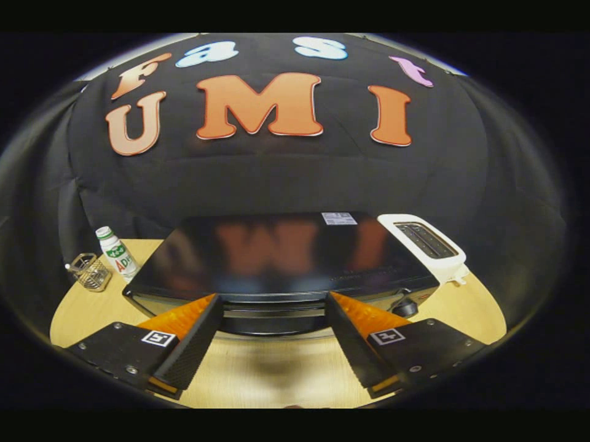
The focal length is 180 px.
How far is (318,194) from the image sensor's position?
0.600 meters

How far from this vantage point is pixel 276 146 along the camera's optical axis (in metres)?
0.513

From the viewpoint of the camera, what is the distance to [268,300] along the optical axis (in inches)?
6.20

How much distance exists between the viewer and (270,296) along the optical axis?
0.164 metres

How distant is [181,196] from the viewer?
54.6 cm

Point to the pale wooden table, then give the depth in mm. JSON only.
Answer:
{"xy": [270, 368], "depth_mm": 211}

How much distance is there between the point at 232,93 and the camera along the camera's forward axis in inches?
15.76

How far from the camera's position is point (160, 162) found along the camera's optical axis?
18.51 inches

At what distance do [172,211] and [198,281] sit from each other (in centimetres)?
55.0

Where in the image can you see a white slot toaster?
(426,243)

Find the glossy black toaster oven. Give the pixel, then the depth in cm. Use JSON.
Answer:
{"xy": [276, 257], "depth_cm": 22.8}

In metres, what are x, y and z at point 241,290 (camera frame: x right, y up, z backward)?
(-0.052, -0.072, -0.168)

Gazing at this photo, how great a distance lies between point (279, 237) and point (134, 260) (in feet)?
1.332

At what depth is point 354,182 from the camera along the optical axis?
59.0 centimetres

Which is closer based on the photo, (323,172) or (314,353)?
(314,353)

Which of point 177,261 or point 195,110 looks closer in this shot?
point 177,261

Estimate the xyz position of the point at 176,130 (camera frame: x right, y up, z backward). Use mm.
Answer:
(-377, 320, -427)

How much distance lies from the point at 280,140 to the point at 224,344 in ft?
1.824

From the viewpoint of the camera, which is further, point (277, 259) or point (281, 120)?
point (281, 120)

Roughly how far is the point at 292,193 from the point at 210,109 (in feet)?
1.304

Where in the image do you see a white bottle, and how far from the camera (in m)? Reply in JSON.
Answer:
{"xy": [117, 252], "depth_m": 0.237}
